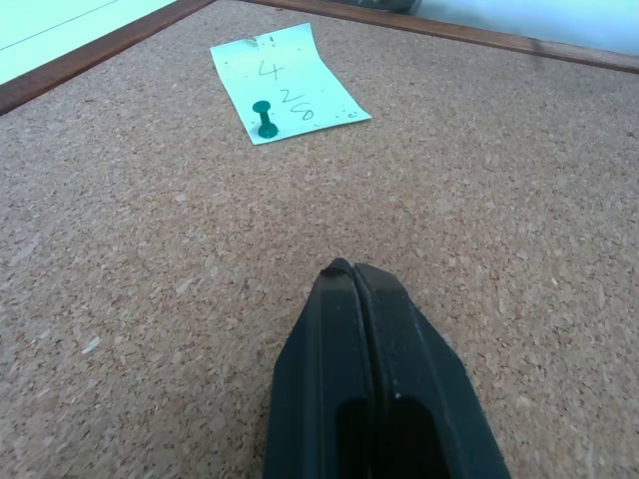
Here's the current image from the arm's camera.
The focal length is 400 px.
> What's the depth to the green pushpin at (264, 119)?
It's roughly 15.4 centimeters from the lens.
> Compared with the spot at pixel (264, 268), is the spot at pixel (500, 34) farther from the camera?
Yes
> Is the spot at pixel (503, 349) out past 5 centimeters from the camera?
Yes
> Find the distance between the spot at pixel (186, 75) and the camera.
Roughly 18.4 centimeters.
> Would the spot at pixel (228, 37) be farther from the viewpoint than the spot at pixel (163, 113)?
Yes
> Could you estimate how far the spot at pixel (114, 130) is from the camera?
It's about 15.2 centimeters away.
